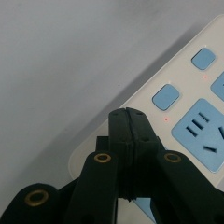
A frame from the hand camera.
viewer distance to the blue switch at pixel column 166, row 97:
0.129 meters.
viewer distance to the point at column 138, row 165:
0.079 meters.
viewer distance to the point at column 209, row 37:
0.148 meters.
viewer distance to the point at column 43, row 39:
0.169 meters.
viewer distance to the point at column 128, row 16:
0.185 meters.
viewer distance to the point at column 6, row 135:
0.141 meters.
